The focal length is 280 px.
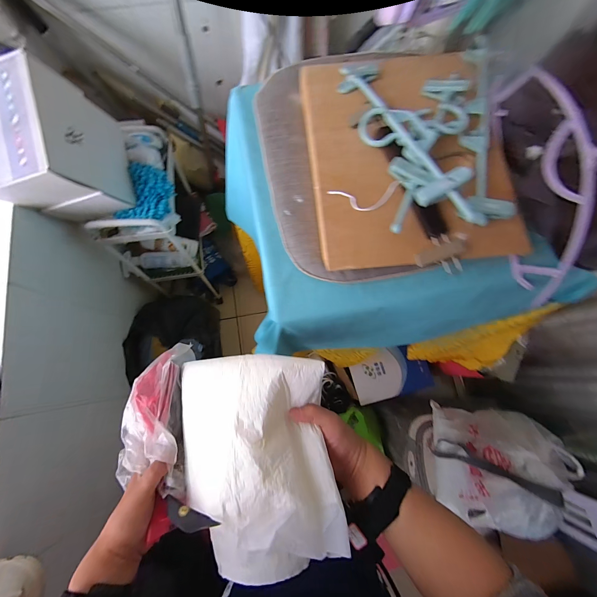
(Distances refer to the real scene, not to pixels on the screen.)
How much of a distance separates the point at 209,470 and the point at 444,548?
0.267 m

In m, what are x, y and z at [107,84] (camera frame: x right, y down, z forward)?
(-0.550, -0.616, 0.798)

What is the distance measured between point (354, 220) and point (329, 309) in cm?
14.2

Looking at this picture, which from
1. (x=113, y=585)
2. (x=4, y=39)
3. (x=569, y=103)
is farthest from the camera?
(x=4, y=39)

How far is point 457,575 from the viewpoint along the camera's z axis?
28.2 centimetres

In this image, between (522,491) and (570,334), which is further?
(570,334)

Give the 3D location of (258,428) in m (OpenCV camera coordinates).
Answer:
(-0.045, 0.146, 0.311)

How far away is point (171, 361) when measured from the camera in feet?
1.246

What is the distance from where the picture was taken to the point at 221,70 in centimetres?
87.9

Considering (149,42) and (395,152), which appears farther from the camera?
(149,42)

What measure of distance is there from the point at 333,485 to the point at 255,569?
0.375 ft

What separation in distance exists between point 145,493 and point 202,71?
1093mm

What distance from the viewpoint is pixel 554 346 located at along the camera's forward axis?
0.790 metres

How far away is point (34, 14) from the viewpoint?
65.6 cm

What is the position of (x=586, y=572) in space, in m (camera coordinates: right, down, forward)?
(1.169, 1.111, 1.124)

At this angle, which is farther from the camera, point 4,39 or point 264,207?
point 4,39

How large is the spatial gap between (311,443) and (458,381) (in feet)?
3.461

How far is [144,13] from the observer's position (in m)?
0.652

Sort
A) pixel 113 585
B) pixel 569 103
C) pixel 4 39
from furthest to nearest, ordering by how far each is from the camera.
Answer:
pixel 4 39 → pixel 569 103 → pixel 113 585

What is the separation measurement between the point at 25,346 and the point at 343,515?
0.626 meters

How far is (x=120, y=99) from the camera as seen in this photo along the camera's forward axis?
0.838 m

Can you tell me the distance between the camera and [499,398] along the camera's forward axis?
3.335 feet

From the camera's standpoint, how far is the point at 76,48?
72.2cm
